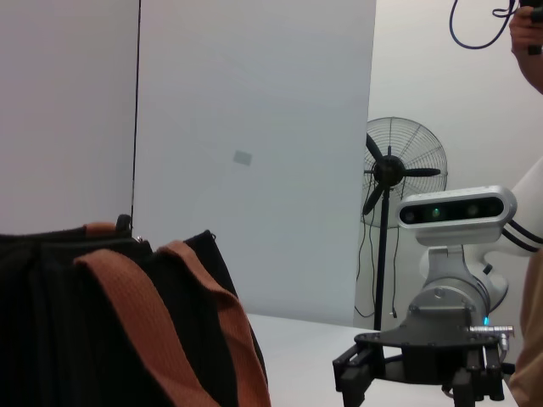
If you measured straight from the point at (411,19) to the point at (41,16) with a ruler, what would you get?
205.5 centimetres
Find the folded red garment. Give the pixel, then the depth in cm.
no folded red garment in this image
